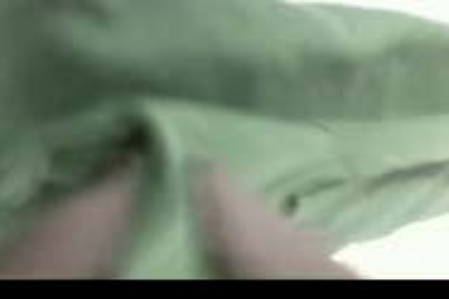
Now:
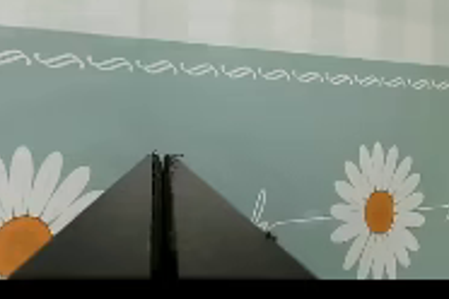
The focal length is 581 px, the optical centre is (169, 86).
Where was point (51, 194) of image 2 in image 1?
out of view
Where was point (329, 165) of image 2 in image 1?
out of view
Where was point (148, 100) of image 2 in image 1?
out of view
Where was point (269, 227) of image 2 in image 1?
out of view
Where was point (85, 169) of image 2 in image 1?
out of view
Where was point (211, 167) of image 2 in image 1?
out of view
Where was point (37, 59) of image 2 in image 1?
out of view
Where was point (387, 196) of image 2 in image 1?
out of view
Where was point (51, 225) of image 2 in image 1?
out of view
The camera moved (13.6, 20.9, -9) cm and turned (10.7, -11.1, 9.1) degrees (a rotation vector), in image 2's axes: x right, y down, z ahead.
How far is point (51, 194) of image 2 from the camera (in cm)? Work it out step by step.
In image 1: out of view, so can't triangulate
Depth ≈ 35.4 cm
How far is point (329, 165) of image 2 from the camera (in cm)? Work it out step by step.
In image 1: out of view, so can't triangulate
Depth ≈ 47.2 cm
